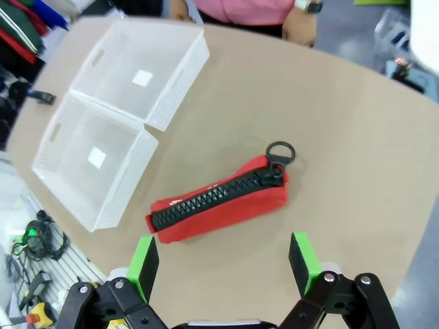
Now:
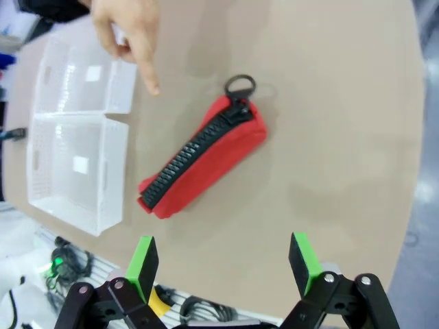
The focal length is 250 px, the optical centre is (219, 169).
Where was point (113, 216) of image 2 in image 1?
[111, 220]
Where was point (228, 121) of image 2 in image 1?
[261, 181]
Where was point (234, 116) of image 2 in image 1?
[267, 178]
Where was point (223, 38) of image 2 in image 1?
[276, 99]
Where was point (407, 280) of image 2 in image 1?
out of view
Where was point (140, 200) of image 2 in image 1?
[149, 218]
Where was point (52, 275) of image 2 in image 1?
[21, 242]
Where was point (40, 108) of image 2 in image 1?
[78, 86]
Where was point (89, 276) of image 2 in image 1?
[57, 260]
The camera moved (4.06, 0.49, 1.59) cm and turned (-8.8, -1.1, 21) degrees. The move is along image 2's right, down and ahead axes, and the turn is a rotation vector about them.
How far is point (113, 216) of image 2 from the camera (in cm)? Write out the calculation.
In image 1: (111, 220)
Lens distortion: too large to triangulate
Depth ≈ 44.1 cm
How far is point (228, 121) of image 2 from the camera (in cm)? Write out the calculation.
In image 1: (261, 181)
Lens distortion: small
With the camera's turn undone = (261, 181) rotated by (8.8, 1.1, -21) degrees = (261, 126)
Parallax in x = 261 − 228 = 33 px
Pixels from centre = 261 − 219 = 42 px
Depth = (focal length × move right − pixels from centre × move ahead) ÷ parallax = (250 × 4.06 − 42 × 1.59) ÷ 33 = (1015 − 66.78) ÷ 33 = 948.22 ÷ 33 = 28.7 cm
